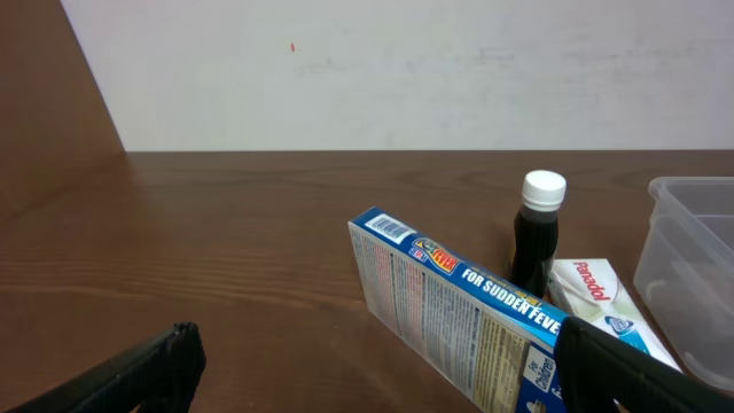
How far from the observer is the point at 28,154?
1.705ft

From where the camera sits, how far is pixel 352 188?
0.513 m

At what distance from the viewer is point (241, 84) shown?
0.585 metres

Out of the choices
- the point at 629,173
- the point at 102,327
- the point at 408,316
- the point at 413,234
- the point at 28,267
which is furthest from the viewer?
the point at 629,173

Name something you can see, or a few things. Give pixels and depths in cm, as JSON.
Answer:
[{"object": "plain pale wall", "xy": [401, 69], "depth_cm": 54.6}]

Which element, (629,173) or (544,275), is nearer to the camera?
(544,275)

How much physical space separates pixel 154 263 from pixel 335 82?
35.1cm

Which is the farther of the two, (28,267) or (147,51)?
(147,51)

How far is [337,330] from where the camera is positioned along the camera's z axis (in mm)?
307

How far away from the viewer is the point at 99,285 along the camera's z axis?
0.373 m

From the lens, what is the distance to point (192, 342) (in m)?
0.092

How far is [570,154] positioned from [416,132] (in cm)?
23.7

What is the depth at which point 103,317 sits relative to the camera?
336 millimetres

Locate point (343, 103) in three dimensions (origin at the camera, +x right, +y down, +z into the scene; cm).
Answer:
(-4.1, -16.2, 58.3)

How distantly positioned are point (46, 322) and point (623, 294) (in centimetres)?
49.1

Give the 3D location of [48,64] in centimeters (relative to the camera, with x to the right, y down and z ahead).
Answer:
(-46.8, -20.8, 53.8)

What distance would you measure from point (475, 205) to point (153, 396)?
42.0 cm

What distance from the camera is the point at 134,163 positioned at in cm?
63.9
